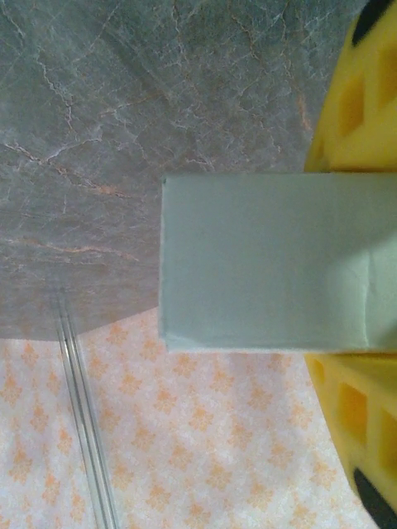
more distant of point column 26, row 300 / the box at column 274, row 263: point column 26, row 300
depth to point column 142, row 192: 0.291 m
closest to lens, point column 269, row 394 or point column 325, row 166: point column 325, row 166
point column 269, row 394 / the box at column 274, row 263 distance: 0.753 m
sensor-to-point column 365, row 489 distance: 0.060 m
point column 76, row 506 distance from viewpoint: 0.642 m
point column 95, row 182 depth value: 0.255 m
